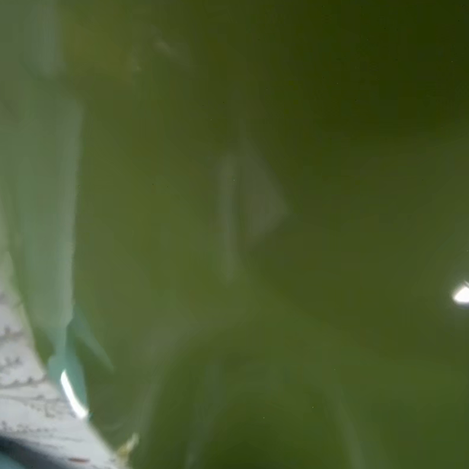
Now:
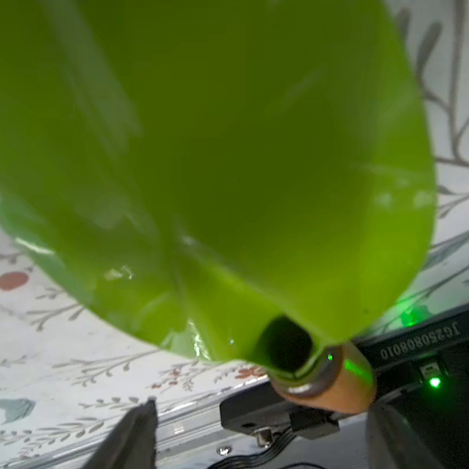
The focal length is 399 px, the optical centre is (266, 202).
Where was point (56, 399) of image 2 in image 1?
hidden
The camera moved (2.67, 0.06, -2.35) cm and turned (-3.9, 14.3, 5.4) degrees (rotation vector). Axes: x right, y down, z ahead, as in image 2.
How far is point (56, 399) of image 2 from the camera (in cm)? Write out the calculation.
Match in image 1: hidden, so can't triangulate
Estimated depth ~ 14.9 cm
